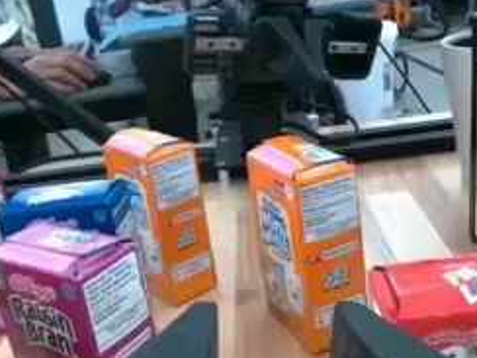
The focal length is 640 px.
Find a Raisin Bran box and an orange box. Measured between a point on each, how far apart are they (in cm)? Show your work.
Raisin Bran box: at (63, 270), depth ≈ 28.5 cm
Orange box: at (302, 179), depth ≈ 36.3 cm
Offset in the image plane ≈ 12.6 cm
Depth offset = 36.3 − 28.5 = 7.8 cm
Straight-line distance = √(offset in the image plane² + depth offset²) = √(12.6² + 7.8²) = 14.8 cm
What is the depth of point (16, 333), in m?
0.33
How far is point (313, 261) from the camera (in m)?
0.37
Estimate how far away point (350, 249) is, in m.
0.38
